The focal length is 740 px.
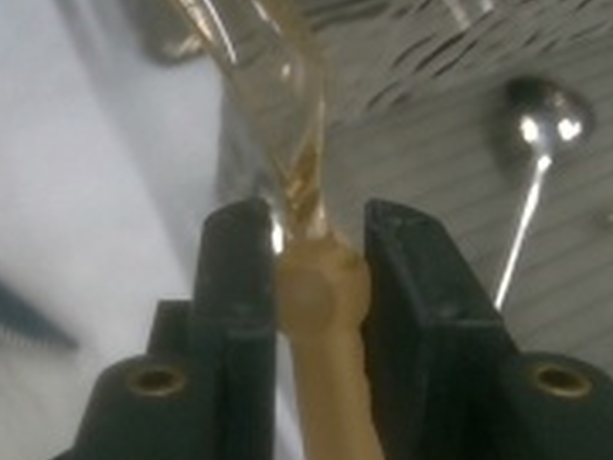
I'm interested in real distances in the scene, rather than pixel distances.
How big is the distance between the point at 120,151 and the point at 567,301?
0.170m

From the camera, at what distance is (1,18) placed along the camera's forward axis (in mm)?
288

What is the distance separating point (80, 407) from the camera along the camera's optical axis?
9.09 inches

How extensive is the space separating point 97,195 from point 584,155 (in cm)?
18.8

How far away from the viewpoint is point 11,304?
235 mm

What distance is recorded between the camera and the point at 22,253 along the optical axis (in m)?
0.249

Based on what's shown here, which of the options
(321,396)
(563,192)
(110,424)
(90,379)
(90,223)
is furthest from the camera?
(563,192)

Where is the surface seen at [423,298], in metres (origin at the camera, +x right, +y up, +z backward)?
(0.012, -0.007, -0.076)

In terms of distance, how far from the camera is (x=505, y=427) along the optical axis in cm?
6.7

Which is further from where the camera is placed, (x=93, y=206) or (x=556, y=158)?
(x=556, y=158)

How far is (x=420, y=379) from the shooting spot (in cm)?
7.4

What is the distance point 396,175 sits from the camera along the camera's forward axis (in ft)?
0.923

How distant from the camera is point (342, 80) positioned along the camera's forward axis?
0.258 m

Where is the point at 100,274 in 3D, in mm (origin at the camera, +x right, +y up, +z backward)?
(-71, -15, -251)

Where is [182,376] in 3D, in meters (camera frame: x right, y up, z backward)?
(-0.011, -0.013, -0.066)

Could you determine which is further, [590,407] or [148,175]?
[148,175]

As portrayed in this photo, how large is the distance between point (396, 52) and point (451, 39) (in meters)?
0.024

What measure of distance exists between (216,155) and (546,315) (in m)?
0.131

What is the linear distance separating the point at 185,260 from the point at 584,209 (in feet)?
0.493

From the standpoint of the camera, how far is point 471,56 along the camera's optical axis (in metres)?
0.286

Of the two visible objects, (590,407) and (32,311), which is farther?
(32,311)

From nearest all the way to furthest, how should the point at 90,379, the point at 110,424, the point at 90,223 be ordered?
the point at 110,424
the point at 90,379
the point at 90,223
